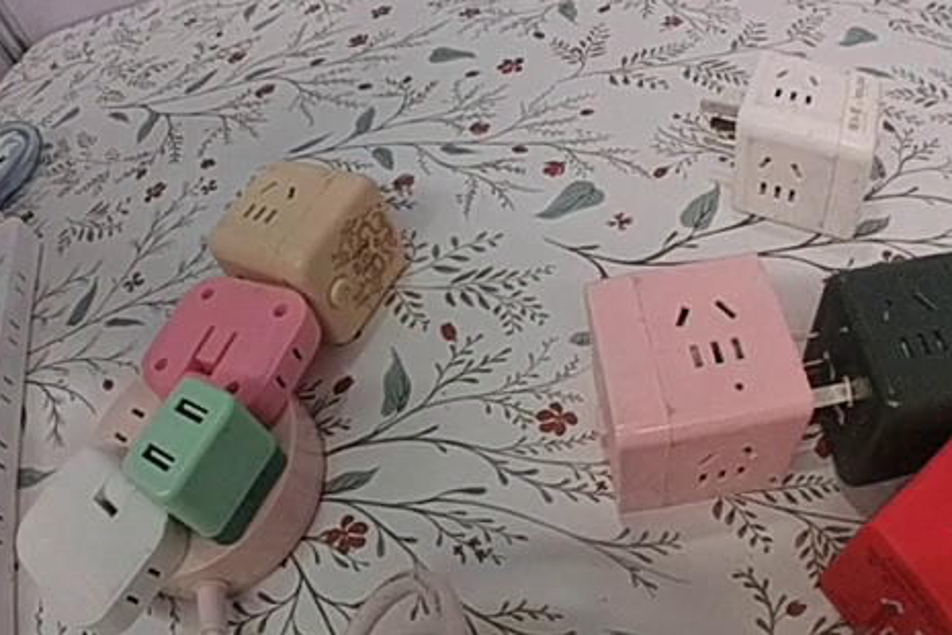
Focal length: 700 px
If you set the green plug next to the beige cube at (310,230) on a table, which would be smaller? the green plug
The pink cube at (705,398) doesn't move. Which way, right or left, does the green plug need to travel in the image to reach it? right
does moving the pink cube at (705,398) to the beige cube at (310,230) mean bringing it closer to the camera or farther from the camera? farther
